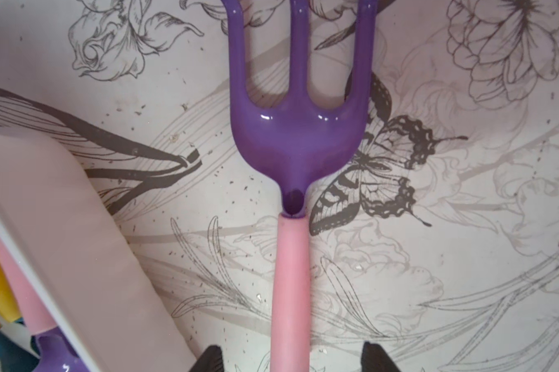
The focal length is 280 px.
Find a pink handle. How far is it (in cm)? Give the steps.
Position in the image: (290, 353)
Endpoints: (272, 300), (310, 302)
Apparent size = √((310 − 272)² + (302 − 300)²) = 38 px
Actual size ≈ 2.2 cm
Depth = focal length × actual size / apparent size = 280 × 2.2 / 38 = 16.2 cm
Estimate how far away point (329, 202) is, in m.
0.160
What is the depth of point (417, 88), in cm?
13.7
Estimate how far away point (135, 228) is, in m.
0.188
